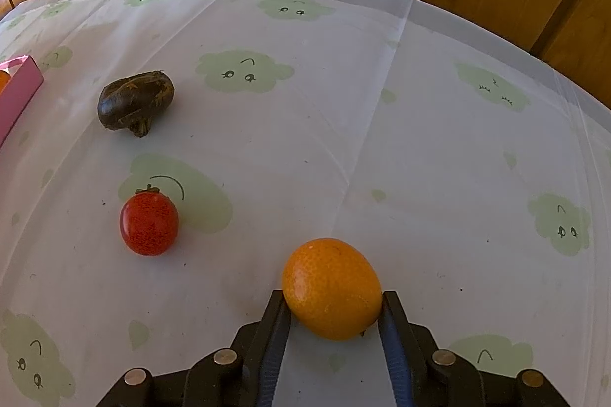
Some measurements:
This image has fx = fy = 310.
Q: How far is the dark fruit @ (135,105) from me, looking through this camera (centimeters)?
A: 12.5 cm
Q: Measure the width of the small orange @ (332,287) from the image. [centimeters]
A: 3.4 cm
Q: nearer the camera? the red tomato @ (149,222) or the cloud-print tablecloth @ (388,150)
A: The red tomato
